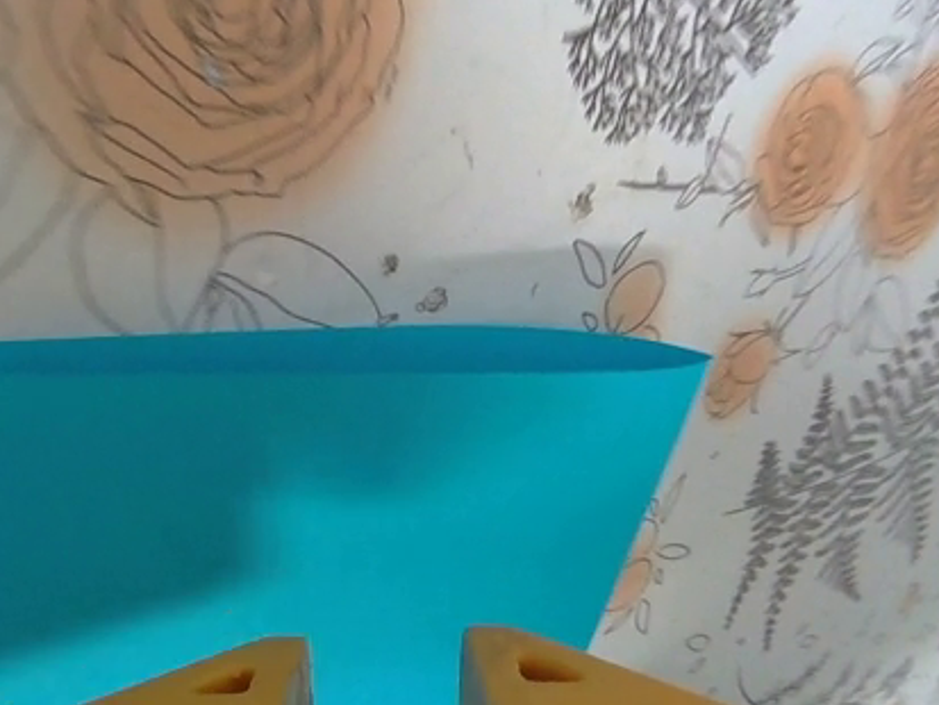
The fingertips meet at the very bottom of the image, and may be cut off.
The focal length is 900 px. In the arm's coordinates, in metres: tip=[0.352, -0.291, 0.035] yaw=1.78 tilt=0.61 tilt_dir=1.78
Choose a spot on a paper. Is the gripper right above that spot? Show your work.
Paper: pixel (374, 494)
Spot straight below the gripper: (285, 566)
Offset right in the picture: about 0.013 m
Offset up in the picture: about 0.007 m
Picture right, in the arm's axes = (cos(yaw), sin(yaw)) = (cos(1.78), sin(1.78)) = (-0.208, 0.978)
Picture up, in the arm's axes = (-sin(yaw), cos(yaw)) = (-0.978, -0.208)
Move = offset right * picture right + offset up * picture up = 0.013 * (-0.208, 0.978) + 0.007 * (-0.978, -0.208) = (-0.010, 0.011) m
Goal = tip + move = (0.352, -0.291) + (-0.010, 0.011) = (0.342, -0.280) m
Length of the move = sqrt((-0.010)^2 + 0.011^2) = 0.015 m
Lined up (within 0.02 m)? 0.015 < 0.02, so yes
